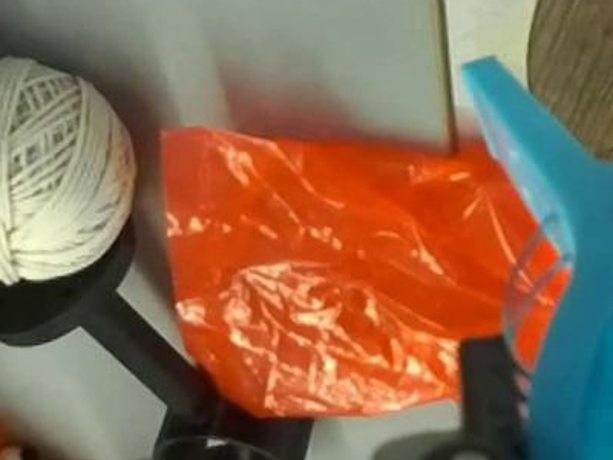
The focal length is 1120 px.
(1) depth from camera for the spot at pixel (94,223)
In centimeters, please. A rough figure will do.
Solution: 40
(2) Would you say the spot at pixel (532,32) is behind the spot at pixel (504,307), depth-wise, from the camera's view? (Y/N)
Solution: N
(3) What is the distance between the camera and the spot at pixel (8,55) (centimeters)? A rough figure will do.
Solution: 43
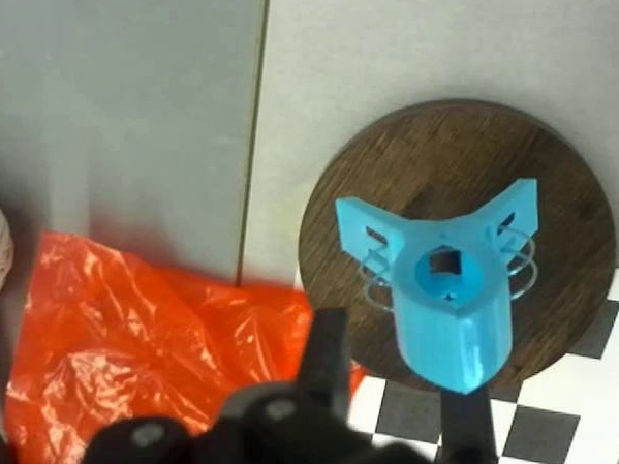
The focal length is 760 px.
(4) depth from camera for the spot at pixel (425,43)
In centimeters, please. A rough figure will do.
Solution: 36
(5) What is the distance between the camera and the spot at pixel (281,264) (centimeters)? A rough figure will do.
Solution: 42
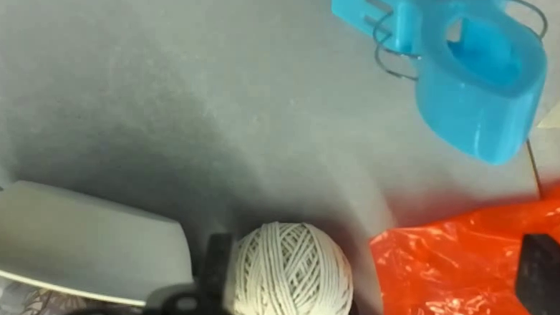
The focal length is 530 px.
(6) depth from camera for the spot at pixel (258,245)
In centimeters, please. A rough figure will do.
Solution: 30
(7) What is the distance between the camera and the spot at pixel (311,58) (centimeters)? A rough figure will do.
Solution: 26
